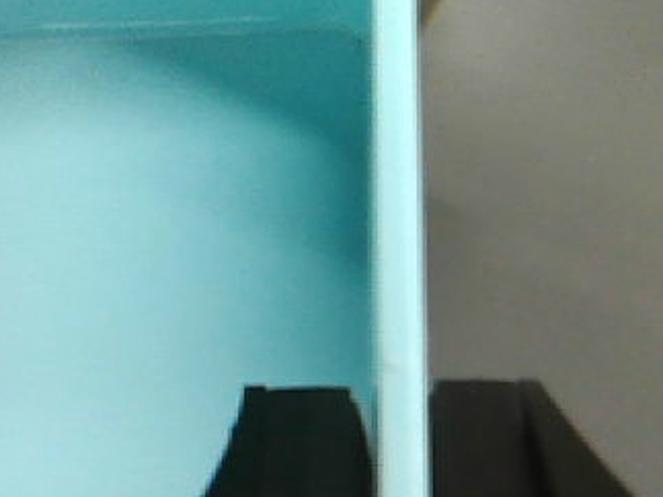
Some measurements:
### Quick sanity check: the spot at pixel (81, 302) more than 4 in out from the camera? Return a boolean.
true

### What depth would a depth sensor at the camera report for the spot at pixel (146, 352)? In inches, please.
approx. 8.2 in

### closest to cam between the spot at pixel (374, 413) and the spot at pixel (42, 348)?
the spot at pixel (374, 413)

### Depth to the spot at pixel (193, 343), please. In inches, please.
approx. 8.2 in

